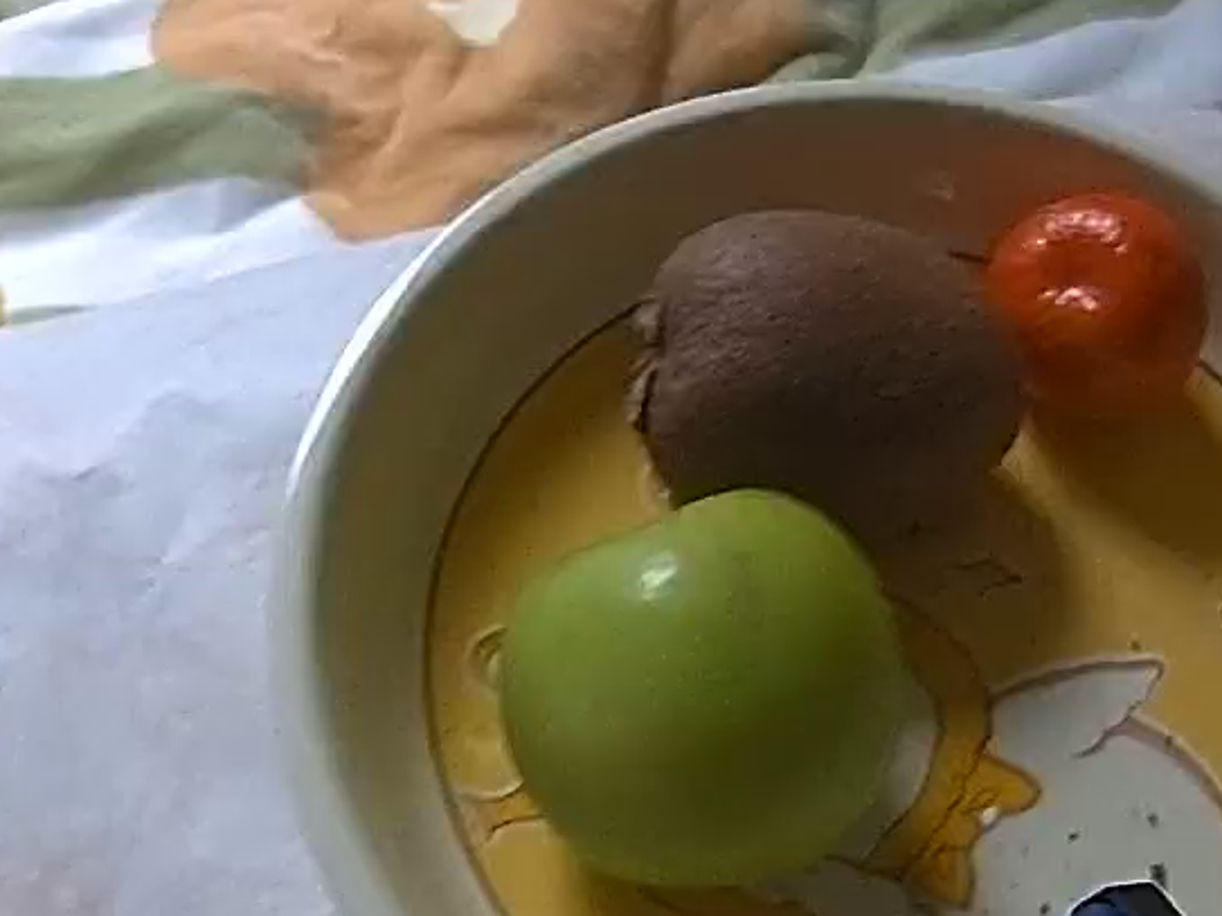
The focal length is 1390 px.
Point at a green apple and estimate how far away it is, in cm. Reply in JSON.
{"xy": [698, 674], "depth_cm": 16.2}
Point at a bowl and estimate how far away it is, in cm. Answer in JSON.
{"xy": [1173, 644], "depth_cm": 20.5}
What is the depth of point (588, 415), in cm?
23.4
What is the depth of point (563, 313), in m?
0.237
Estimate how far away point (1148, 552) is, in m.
0.214
